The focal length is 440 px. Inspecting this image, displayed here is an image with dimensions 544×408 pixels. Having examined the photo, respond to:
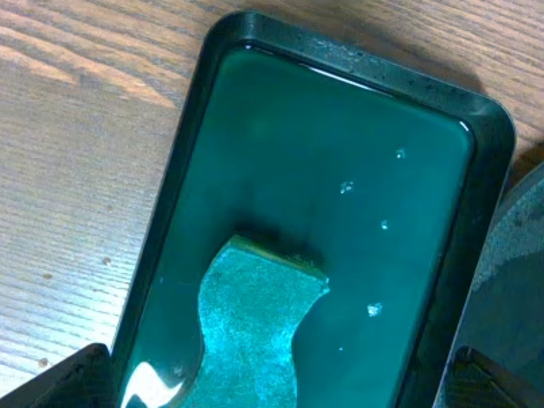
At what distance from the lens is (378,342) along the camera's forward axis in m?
0.29

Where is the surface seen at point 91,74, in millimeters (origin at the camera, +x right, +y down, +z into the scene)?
(-110, -78, 269)

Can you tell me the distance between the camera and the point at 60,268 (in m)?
0.27

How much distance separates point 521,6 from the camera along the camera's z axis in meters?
0.30

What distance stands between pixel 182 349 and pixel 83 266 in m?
0.08

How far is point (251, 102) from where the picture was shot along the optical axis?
0.28m

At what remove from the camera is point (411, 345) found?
0.942ft

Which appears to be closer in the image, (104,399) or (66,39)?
(104,399)

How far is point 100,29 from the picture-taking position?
0.27m

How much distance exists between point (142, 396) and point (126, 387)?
12mm

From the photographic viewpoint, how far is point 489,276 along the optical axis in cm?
29.3

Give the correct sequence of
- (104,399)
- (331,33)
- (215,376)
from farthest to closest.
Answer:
(331,33), (215,376), (104,399)

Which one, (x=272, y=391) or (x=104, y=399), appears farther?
(x=272, y=391)

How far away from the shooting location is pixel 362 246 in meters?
0.28

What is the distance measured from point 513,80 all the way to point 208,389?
0.929ft

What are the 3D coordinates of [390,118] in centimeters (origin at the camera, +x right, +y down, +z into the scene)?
(7.7, -5.6, 28.5)

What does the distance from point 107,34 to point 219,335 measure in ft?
0.63

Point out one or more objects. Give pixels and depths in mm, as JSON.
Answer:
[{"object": "dark green tray", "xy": [346, 58], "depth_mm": 264}, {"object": "green sponge", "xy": [250, 362], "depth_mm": 252}]
